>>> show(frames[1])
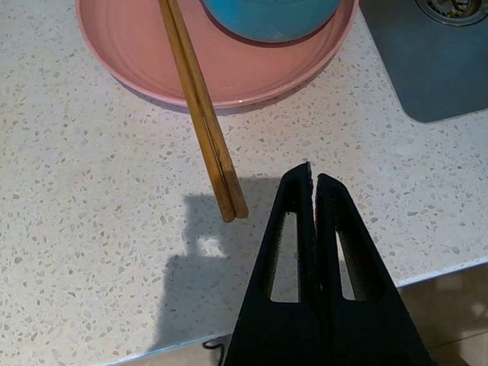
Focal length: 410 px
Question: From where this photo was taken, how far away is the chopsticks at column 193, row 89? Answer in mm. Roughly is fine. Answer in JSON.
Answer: {"estimate_mm": 251}

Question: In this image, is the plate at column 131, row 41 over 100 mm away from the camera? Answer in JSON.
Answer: {"estimate": true}

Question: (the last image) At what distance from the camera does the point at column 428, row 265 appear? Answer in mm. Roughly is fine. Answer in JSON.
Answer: {"estimate_mm": 241}

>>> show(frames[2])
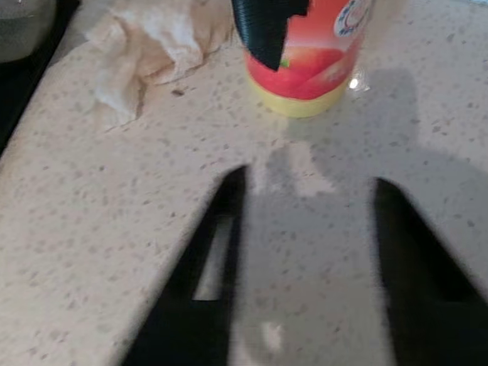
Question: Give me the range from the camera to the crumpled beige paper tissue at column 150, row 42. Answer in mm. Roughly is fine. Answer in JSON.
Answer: {"estimate_mm": 211}

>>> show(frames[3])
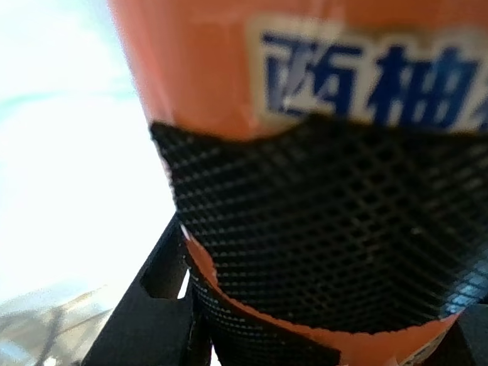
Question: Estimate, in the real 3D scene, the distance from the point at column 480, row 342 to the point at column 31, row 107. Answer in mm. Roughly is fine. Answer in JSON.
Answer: {"estimate_mm": 392}

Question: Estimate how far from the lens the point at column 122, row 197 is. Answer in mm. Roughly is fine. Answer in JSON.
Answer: {"estimate_mm": 475}

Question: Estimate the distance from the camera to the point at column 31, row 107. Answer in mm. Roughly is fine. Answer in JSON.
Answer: {"estimate_mm": 374}

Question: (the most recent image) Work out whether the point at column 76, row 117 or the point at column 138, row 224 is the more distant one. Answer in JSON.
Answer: {"estimate": "point at column 138, row 224"}

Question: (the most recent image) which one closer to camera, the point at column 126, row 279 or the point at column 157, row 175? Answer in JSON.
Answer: {"estimate": "point at column 157, row 175"}

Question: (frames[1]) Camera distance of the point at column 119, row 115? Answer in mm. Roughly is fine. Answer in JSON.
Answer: {"estimate_mm": 294}

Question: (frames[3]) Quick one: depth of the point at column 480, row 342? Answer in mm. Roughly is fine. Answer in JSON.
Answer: {"estimate_mm": 72}

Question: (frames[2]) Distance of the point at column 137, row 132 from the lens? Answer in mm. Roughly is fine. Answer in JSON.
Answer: {"estimate_mm": 209}

